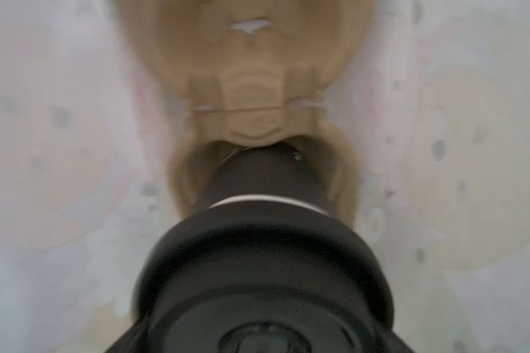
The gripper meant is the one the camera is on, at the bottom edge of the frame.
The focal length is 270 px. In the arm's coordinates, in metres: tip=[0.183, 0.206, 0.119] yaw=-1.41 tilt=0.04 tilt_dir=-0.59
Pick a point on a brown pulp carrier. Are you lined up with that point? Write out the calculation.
Brown pulp carrier: pixel (246, 57)
Spot straight below the gripper: (258, 334)
Offset right in the picture ≈ -0.005 m
Offset up in the picture ≈ 0.083 m
Picture right, in the arm's axes = (cos(yaw), sin(yaw)) = (cos(-1.41), sin(-1.41)) = (0.160, -0.987)
Picture up, in the arm's axes = (-sin(yaw), cos(yaw)) = (0.987, 0.160)
Move = offset right × picture right + offset up × picture up = -0.005 × (0.160, -0.987) + 0.083 × (0.987, 0.160) = (0.081, 0.018) m
New position = tip + move = (0.183, 0.206) + (0.081, 0.018) = (0.264, 0.224) m
Length of the move = √(0.081² + 0.018²) = 0.083 m
Lined up (within 0.02 m)? 0.083 ≥ 0.02, so no
